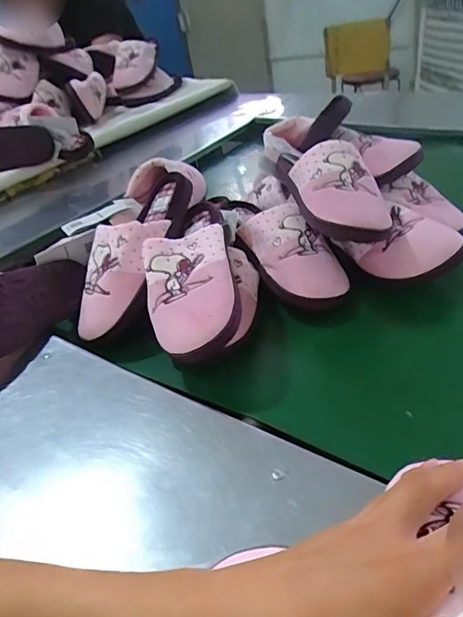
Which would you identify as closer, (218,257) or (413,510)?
(413,510)

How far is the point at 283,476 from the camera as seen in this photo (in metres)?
0.37

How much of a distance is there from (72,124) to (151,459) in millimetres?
864

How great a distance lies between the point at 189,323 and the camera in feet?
1.50

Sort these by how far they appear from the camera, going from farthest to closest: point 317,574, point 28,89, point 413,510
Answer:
point 28,89 > point 413,510 > point 317,574

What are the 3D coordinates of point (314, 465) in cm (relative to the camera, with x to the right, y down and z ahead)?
(6.6, 12.4, 37.0)

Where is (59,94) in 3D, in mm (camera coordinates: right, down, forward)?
(-430, -536, 1167)

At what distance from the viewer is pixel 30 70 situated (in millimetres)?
1137

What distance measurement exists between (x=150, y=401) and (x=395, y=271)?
1.014 feet

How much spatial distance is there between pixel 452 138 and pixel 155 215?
2.041ft

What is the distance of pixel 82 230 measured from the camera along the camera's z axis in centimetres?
65.2

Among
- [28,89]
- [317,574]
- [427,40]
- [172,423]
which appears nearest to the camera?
[317,574]

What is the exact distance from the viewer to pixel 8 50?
1.12m

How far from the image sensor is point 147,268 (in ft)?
1.65

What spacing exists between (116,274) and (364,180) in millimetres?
313

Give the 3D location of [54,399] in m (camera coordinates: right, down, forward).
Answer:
(-0.181, 0.094, 0.478)

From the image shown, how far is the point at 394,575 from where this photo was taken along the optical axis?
201 millimetres

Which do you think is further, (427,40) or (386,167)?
(427,40)

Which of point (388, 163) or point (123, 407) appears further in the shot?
point (388, 163)

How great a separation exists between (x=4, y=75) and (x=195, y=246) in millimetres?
902

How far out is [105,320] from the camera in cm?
56.6

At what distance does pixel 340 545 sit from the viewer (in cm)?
21.4

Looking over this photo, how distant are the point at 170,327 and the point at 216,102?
3.274ft
